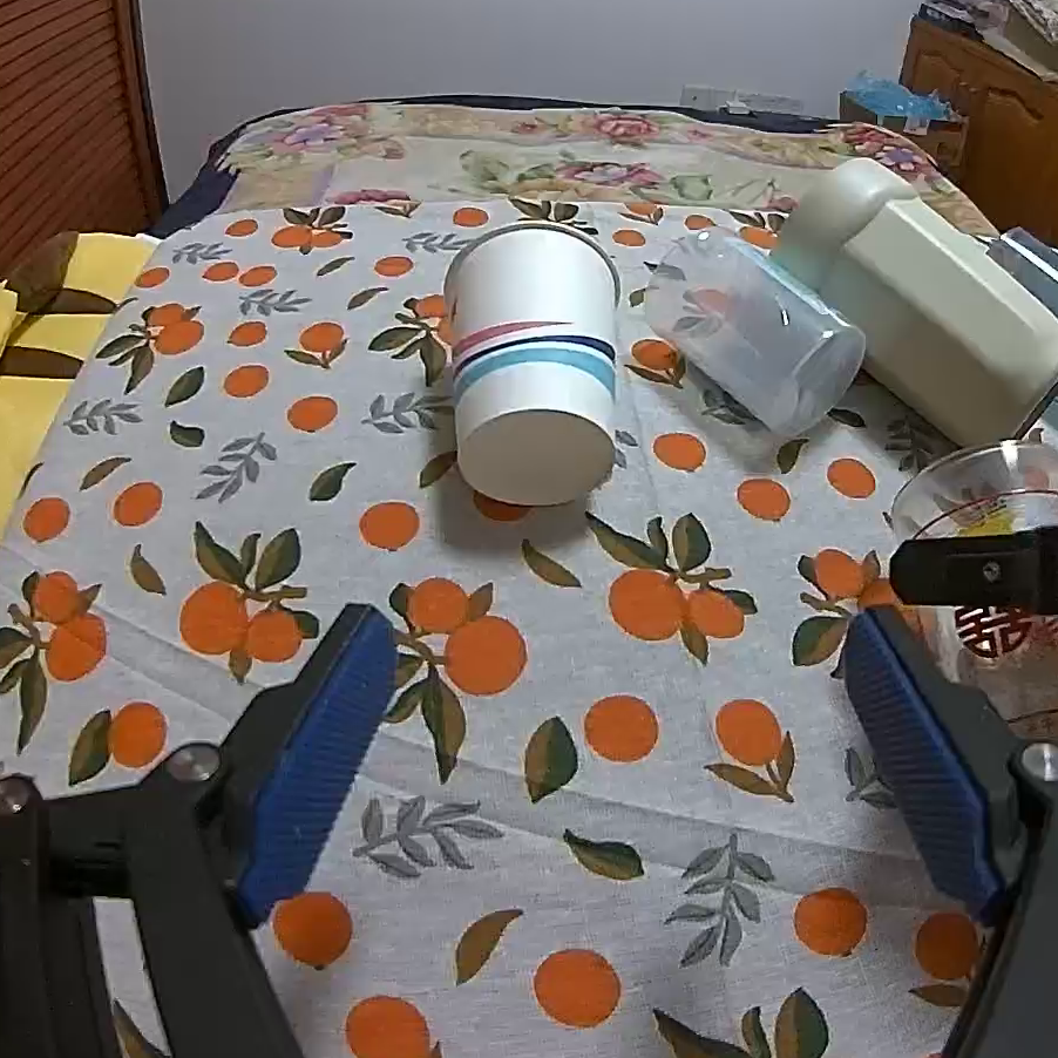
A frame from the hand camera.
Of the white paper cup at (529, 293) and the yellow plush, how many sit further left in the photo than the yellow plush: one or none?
none
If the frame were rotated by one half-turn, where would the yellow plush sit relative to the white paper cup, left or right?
right
